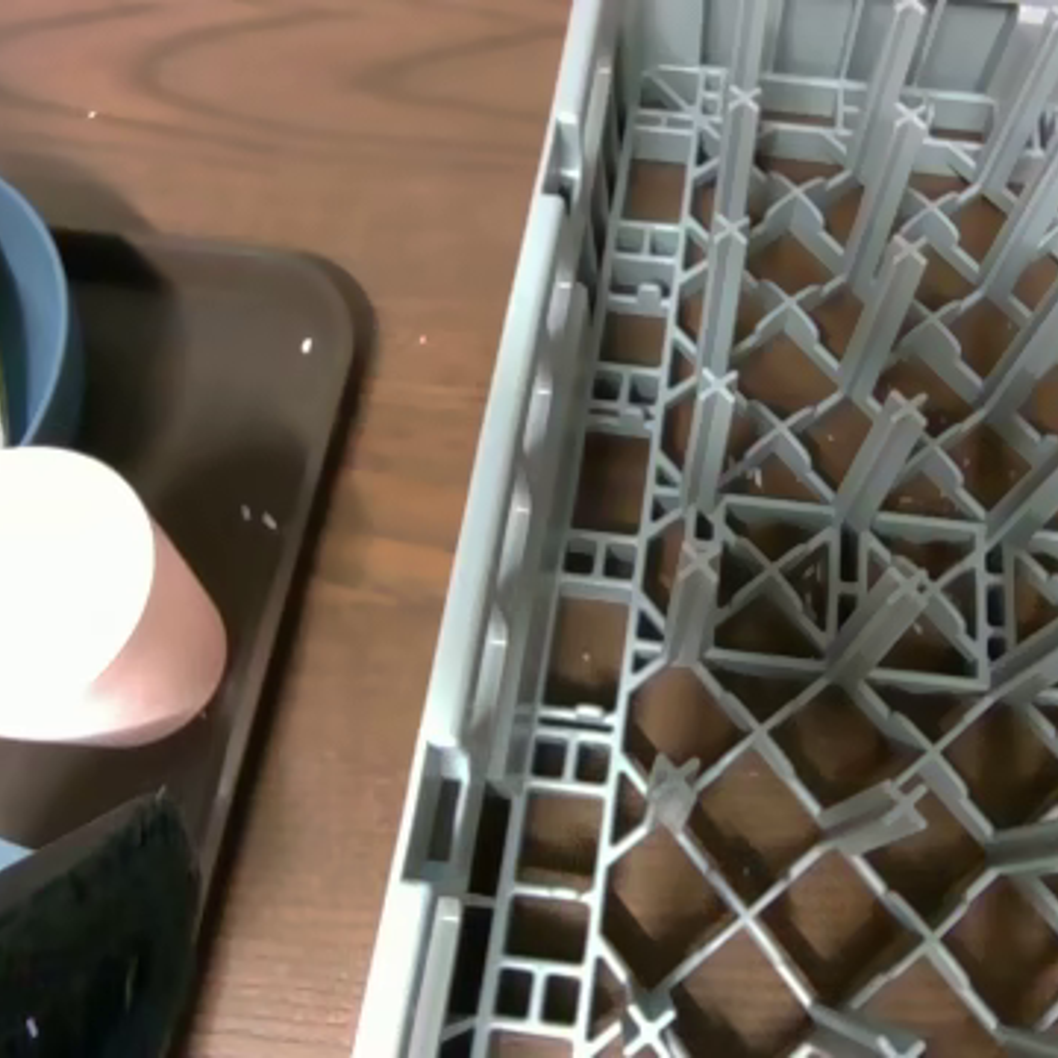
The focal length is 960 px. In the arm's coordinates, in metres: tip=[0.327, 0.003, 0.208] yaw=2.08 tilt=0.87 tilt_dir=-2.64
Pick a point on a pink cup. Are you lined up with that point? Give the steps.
Pink cup: pixel (30, 630)
Where the gripper would land if it went straight down: (640, 939)
Gap right in the picture ≈ -0.152 m
Gap up in the picture ≈ 0.066 m
Picture right, in the arm's axes = (cos(yaw), sin(yaw)) = (cos(2.08), sin(2.08)) = (-0.487, 0.873)
Picture up, in the arm's axes = (-sin(yaw), cos(yaw)) = (-0.873, -0.487)
Move = gap right · picture right + gap up · picture up = -0.152 · (-0.487, 0.873) + 0.066 · (-0.873, -0.487) = (0.016, -0.165) m
Target = tip + move = (0.327, 0.003) + (0.016, -0.165) = (0.343, -0.162) m
Length of the move = √(0.016² + (-0.165)²) = 0.166 m
Lined up (within 0.02 m)? 0.166 ≥ 0.02, so no
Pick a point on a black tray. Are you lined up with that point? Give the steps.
Black tray: pixel (216, 401)
Where the gripper would land if it went straight down: (640, 939)
Gap right in the picture ≈ -0.161 m
Gap up in the picture ≈ 0.185 m
Picture right, in the arm's axes = (cos(yaw), sin(yaw)) = (cos(2.08), sin(2.08)) = (-0.487, 0.873)
Picture up, in the arm's axes = (-sin(yaw), cos(yaw)) = (-0.873, -0.487)
Move = gap right · picture right + gap up · picture up = -0.161 · (-0.487, 0.873) + 0.185 · (-0.873, -0.487) = (-0.083, -0.231) m
Target = tip + move = (0.327, 0.003) + (-0.083, -0.231) = (0.244, -0.228) m
Length of the move = √((-0.083)² + (-0.231)²) = 0.245 m
Lined up (within 0.02 m)? 0.245 ≥ 0.02, so no
